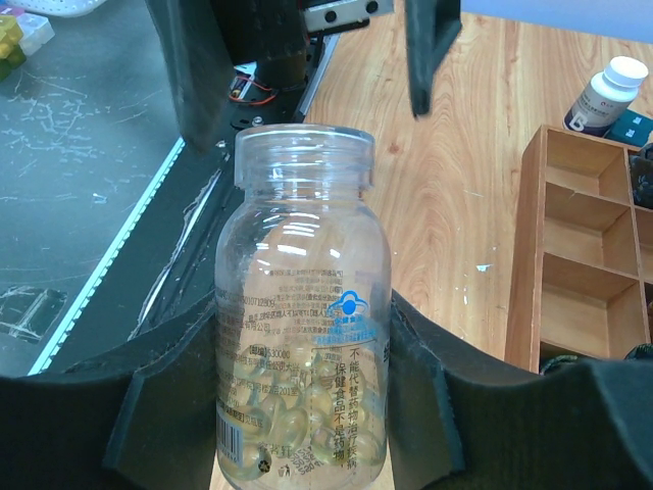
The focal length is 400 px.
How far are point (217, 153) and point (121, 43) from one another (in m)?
0.259

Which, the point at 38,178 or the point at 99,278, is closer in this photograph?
the point at 99,278

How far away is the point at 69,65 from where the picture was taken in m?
0.515

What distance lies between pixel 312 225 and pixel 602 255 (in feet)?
1.366

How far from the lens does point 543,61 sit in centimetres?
57.7

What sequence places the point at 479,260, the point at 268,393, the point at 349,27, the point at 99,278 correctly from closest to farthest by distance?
the point at 268,393 → the point at 349,27 → the point at 99,278 → the point at 479,260

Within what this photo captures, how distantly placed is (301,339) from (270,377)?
0.012 meters

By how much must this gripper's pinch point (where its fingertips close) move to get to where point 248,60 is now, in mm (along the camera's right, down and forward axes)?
(-31, -111, 49)

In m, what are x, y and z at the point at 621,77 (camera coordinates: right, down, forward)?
(0.323, -0.179, 0.426)

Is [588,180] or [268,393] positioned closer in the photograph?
[268,393]

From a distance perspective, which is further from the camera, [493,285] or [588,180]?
[588,180]

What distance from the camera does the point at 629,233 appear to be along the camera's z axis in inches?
14.38

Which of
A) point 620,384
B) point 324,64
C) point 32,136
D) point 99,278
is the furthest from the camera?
point 324,64

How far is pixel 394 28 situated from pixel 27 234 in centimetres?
55.7

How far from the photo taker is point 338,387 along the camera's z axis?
93 millimetres

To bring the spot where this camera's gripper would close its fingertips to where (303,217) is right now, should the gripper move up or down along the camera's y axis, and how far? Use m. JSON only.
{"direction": "up", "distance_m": 0.025}

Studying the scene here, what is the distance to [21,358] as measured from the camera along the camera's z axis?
1.050 feet

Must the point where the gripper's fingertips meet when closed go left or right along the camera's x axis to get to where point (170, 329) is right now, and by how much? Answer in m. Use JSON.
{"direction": "left", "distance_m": 0.032}

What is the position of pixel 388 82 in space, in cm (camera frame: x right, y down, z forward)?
(8.7, -21.6, 53.4)

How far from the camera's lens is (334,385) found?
0.304 feet

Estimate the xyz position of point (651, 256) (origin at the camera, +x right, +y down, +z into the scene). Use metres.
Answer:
(0.332, 0.014, 0.397)

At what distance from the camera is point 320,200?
0.094m

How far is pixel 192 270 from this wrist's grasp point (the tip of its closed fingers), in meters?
0.250

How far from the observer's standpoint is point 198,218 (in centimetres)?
40.0

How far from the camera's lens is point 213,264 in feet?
1.232

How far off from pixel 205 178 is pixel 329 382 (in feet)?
1.226

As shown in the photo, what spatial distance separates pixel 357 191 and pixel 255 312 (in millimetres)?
38
